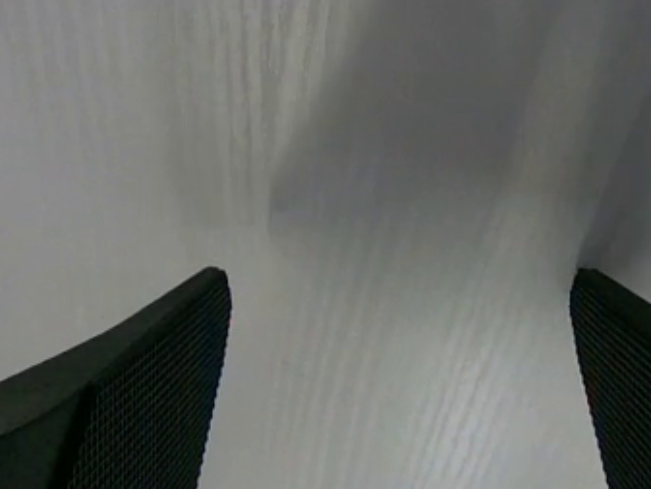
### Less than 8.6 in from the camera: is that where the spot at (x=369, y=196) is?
Yes.

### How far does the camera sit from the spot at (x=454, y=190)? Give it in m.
0.140 m.

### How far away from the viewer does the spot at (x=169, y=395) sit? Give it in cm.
12.1 cm.

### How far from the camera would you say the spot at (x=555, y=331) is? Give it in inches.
6.0 in.

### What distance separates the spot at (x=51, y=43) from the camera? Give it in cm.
15.0 cm.

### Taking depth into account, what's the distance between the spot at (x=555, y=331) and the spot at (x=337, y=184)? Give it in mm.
54 mm.

